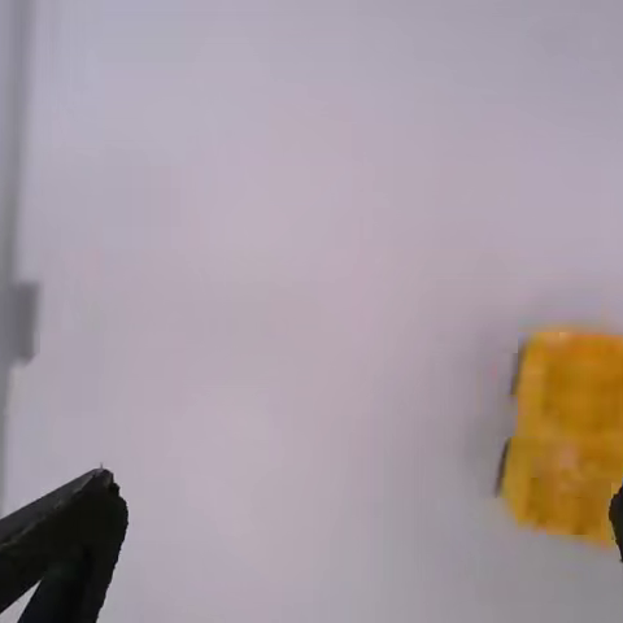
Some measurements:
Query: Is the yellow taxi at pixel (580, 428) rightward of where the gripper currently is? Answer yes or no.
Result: yes
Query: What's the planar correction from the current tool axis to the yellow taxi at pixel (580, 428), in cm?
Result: The alignment correction needed for the yellow taxi at pixel (580, 428) in gripper coordinates is 9.6 cm right and 7.0 cm down.
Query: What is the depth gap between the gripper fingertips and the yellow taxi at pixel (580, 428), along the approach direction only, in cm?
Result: The gripper's remaining advance to be level with the yellow taxi at pixel (580, 428) is 10.8 cm.
